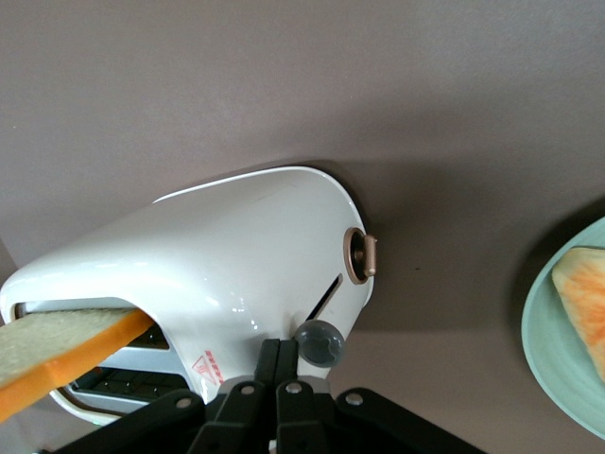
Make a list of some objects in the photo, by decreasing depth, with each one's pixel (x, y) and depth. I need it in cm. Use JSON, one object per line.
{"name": "light green plate", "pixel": [556, 356], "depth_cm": 25.3}
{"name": "bread slice", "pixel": [579, 277], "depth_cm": 20.6}
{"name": "bread slice", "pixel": [44, 352], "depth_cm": 17.4}
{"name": "white toaster", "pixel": [223, 268], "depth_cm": 16.4}

